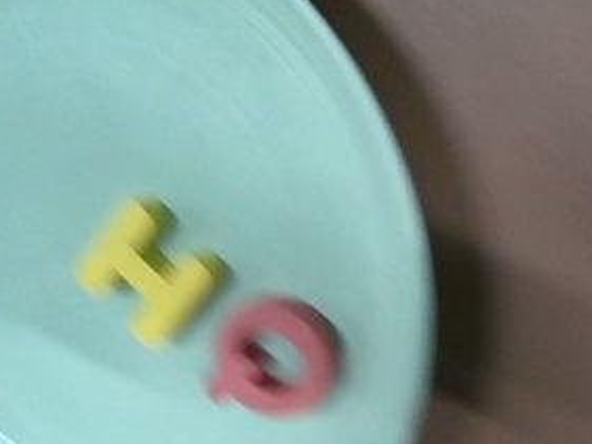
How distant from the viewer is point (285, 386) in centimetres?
22.1

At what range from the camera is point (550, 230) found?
0.625ft

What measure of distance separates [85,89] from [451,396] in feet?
0.411

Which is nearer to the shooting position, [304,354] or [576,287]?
[576,287]

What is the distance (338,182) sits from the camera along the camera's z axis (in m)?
0.205

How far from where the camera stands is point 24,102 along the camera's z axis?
23.9 centimetres

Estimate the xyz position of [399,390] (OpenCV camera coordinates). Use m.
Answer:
(0.025, 0.040, 0.192)

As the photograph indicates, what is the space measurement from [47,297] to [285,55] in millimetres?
105

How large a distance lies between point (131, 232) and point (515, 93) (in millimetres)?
104

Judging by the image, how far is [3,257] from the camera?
0.255 meters

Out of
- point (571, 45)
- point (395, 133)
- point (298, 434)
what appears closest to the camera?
point (571, 45)

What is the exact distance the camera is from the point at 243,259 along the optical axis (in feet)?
0.728

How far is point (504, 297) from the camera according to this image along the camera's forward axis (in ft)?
0.653

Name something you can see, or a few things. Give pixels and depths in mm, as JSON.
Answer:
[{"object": "round pale mint green plate", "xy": [344, 150], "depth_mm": 201}]

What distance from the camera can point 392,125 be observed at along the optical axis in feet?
0.659

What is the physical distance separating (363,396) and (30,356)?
0.107 m

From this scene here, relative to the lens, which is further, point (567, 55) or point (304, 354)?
point (304, 354)

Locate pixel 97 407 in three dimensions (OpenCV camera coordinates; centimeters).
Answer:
(-5.7, 5.5, 25.3)
